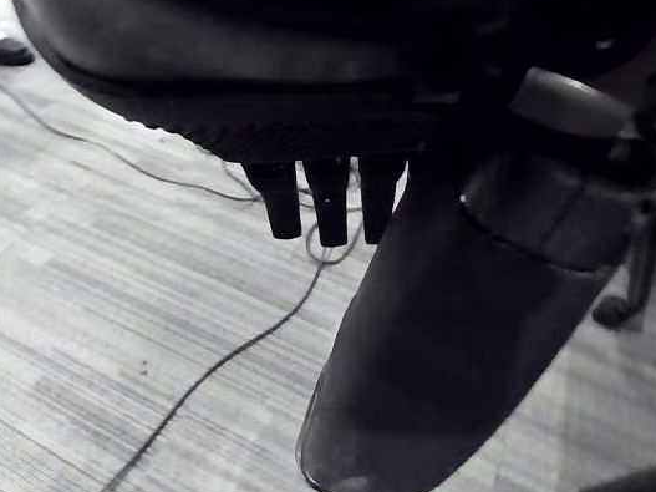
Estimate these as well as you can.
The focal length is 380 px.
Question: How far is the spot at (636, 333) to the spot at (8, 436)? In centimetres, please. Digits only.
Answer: 112.5

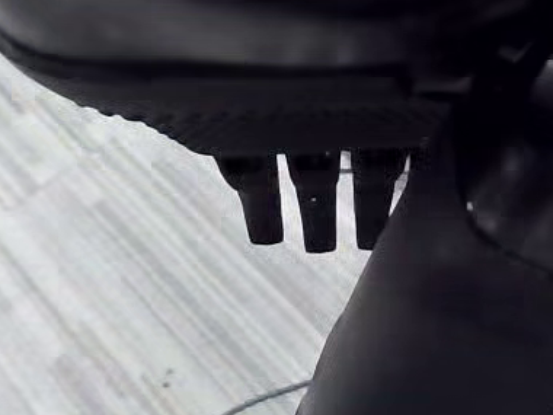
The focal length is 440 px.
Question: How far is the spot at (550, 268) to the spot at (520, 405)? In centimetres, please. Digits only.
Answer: 4.5

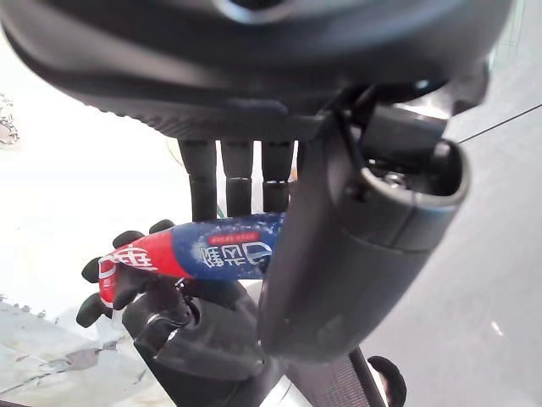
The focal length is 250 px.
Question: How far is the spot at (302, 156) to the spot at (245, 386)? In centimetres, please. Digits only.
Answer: 13.0

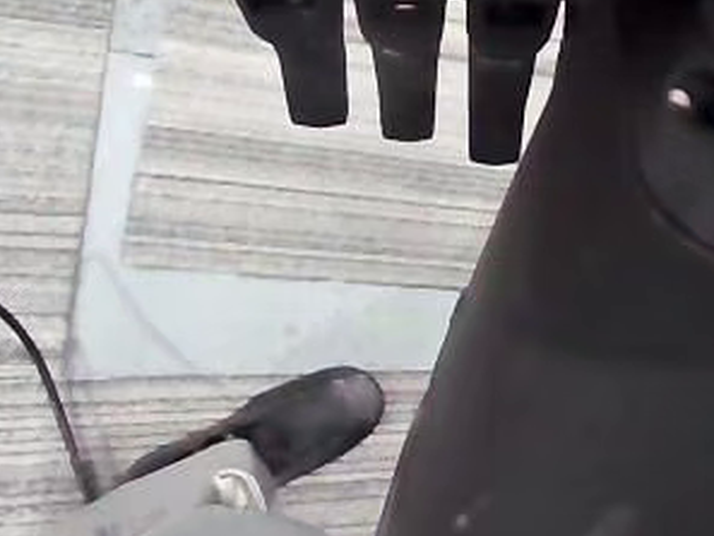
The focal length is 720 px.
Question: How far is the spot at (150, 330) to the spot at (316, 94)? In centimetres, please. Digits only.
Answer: 51.4

